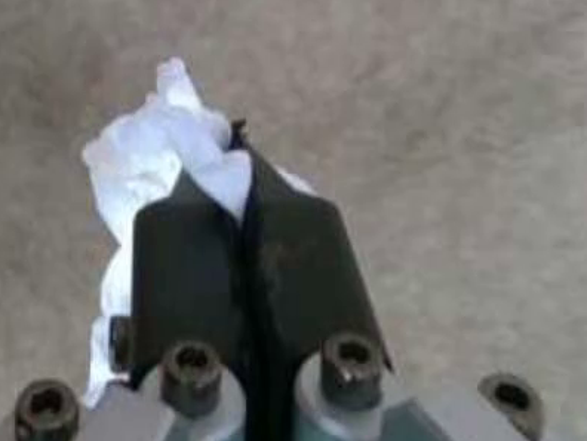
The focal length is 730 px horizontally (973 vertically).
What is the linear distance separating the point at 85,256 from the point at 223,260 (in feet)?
0.46

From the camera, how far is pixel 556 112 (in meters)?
0.22

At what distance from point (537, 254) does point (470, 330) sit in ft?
0.08

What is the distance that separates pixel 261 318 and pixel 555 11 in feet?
0.48

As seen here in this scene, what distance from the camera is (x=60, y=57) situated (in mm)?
234

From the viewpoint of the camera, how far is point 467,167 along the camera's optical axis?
228 mm

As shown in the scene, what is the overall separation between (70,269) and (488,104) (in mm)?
140

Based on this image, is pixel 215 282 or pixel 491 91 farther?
pixel 491 91

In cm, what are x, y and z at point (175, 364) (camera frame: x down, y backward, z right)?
(1.4, -9.2, -1.5)

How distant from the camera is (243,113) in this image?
231mm

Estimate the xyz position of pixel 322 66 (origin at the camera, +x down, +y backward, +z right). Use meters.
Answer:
(-0.036, -0.227, 0.008)

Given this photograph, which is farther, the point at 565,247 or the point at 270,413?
the point at 565,247

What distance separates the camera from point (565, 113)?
224mm

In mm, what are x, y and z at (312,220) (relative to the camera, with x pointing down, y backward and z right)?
(0, -123, 2)

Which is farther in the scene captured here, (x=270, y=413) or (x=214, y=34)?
(x=214, y=34)

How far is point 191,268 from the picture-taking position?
113 mm

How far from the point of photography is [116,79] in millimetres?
233

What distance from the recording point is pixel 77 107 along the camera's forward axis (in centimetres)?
23.5

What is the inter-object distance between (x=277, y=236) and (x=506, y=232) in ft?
0.42

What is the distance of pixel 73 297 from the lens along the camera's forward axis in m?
0.24

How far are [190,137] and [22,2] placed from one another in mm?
126
